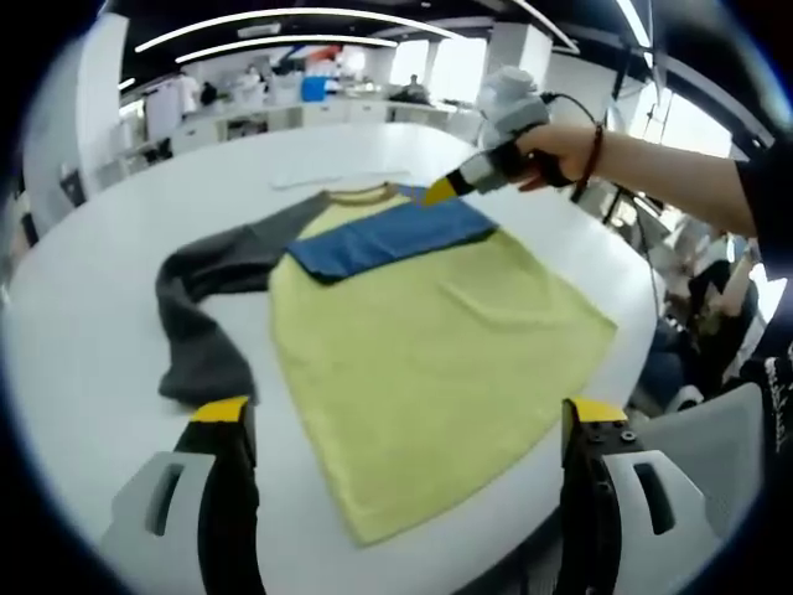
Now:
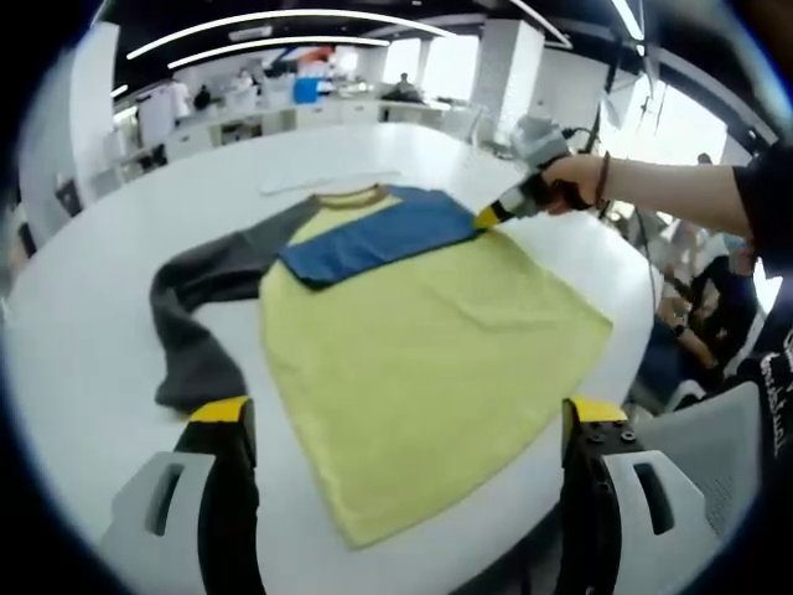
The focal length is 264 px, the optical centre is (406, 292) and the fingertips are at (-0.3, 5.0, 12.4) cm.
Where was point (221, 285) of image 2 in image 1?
[229, 277]
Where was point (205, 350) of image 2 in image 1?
[212, 342]
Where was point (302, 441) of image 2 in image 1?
[311, 437]
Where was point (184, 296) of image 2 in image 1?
[191, 287]
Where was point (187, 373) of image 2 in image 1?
[193, 366]
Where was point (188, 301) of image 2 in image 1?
[196, 292]
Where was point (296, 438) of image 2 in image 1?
[305, 433]
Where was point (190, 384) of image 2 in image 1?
[196, 376]
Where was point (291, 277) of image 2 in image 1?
[301, 270]
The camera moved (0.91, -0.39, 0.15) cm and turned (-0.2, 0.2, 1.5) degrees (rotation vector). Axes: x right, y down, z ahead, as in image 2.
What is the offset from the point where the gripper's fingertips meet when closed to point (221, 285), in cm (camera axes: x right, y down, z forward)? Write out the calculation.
Same point in image 1: (229, 277)
Lens distortion: too large to triangulate
Estimated depth ≈ 23.5 cm
Right of the camera ≈ -20.1 cm
Down from the camera ≈ -0.7 cm
From the fingertips = (right, down, depth) − fingertips = (-20.1, -0.7, 23.5) − (-0.3, 5.0, 12.4) = (-19.8, -5.7, 11.1) cm
If I closed now, would that point be between the fingertips? no
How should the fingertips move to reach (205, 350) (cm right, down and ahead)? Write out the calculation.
Same point in image 1: (212, 342)
Lens distortion: too large to triangulate
Estimated depth ≈ 17.8 cm
Right of the camera ≈ -17.7 cm
Down from the camera ≈ 5.1 cm
From the fingertips = (right, down, depth) − fingertips = (-17.7, 5.1, 17.8) − (-0.3, 5.0, 12.4) = (-17.4, 0.1, 5.4) cm
If I closed now, would that point be between the fingertips? no
